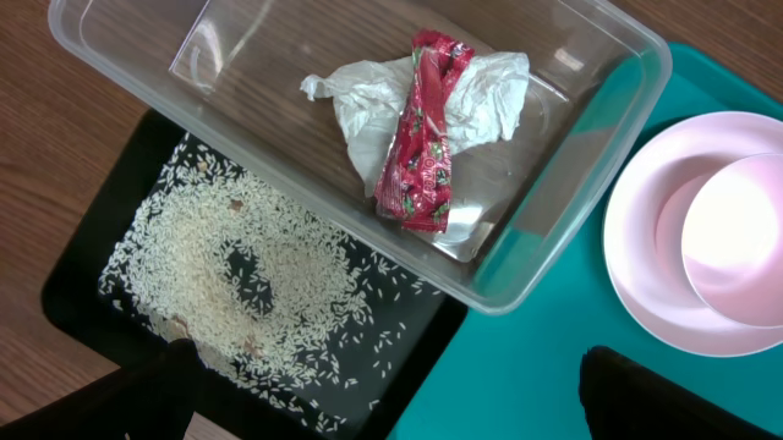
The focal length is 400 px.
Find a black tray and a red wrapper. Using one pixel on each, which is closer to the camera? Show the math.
Black tray: at (80, 313), depth ≈ 30.6 cm
Red wrapper: at (414, 183), depth ≈ 26.8 cm
Comparison: 26.8 < 30.6
Closer: red wrapper
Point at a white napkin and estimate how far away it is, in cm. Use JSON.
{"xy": [368, 86], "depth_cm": 26.0}
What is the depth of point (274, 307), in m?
0.321
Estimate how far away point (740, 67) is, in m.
0.316
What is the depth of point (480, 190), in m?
0.318
